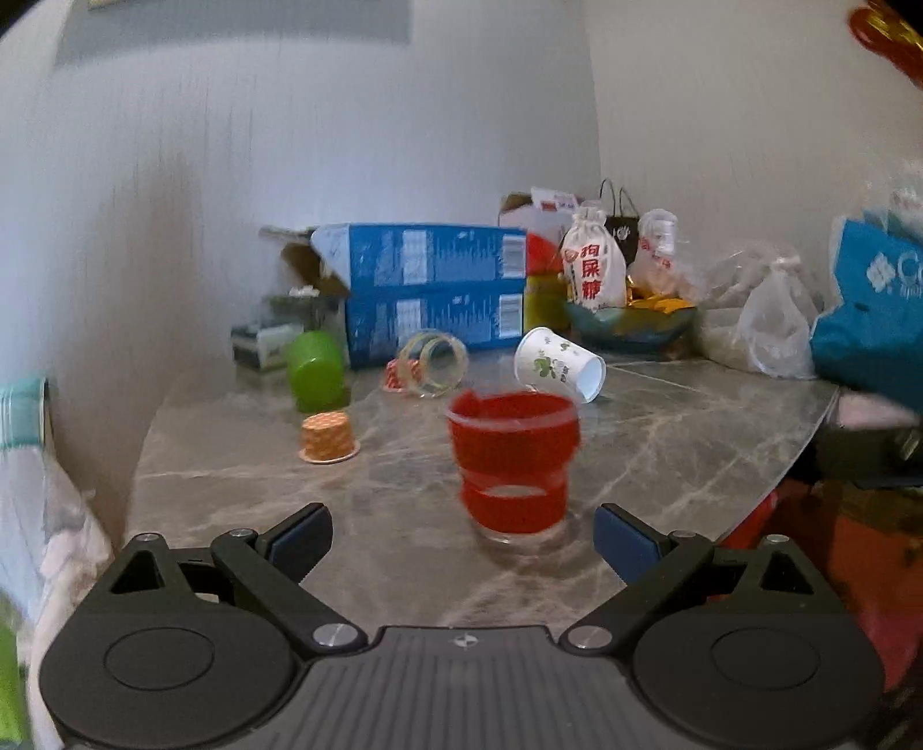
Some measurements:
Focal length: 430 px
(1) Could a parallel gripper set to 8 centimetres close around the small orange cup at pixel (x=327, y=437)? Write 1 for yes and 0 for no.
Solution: 1
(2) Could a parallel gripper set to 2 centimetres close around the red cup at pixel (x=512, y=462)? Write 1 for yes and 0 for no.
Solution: 0
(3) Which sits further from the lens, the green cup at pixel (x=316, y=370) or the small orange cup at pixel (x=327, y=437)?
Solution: That's the green cup.
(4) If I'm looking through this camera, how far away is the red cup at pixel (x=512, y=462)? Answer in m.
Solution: I'd say 0.194 metres.
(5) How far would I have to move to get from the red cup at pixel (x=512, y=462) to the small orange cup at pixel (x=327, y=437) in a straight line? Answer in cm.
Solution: The distance is about 17.2 centimetres.
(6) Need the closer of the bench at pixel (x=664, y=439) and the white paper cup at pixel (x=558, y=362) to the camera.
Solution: The bench, I think.
